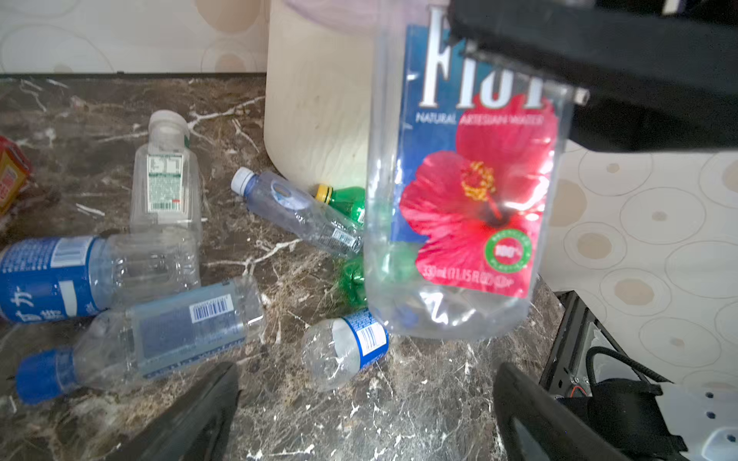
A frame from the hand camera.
[request] Does the camera see the point at (322, 110) from a shorter distance than the point at (522, 109)?
[reply] No
[request] How much depth separates the point at (437, 102) from the point at (304, 326), in centimetres? Roughly is fine. Reply in plain English.
[reply] Something like 24 centimetres.
[request] Any idea how far the point at (304, 326) is from the point at (437, 102), in centimetres? Roughly is fine. Reply in plain English.
[reply] Straight line: 30 centimetres.
[request] Is the point at (97, 128) nearer the camera than the point at (233, 407), or is it the reverse? Reply in plain English.
[reply] Going with the point at (233, 407).
[request] What's the depth of the point at (609, 129) in this frame, in centimetres? Roughly is fine. Reply in plain English.
[reply] It's 11 centimetres away.
